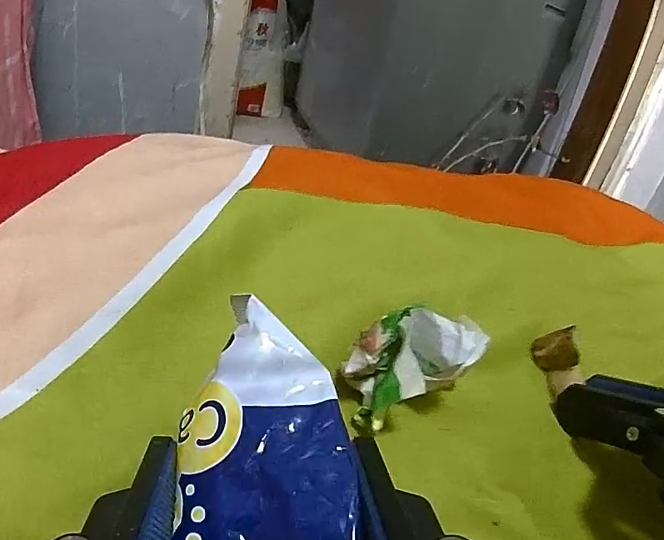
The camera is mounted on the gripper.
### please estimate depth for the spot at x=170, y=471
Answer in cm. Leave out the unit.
9.7

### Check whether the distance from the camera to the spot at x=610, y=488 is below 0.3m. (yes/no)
Yes

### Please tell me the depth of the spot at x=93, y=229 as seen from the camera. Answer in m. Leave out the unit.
0.177

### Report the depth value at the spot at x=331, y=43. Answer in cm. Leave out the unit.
123.1

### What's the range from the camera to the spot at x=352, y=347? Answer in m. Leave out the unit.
0.153

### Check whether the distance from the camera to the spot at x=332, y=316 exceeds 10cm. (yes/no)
Yes

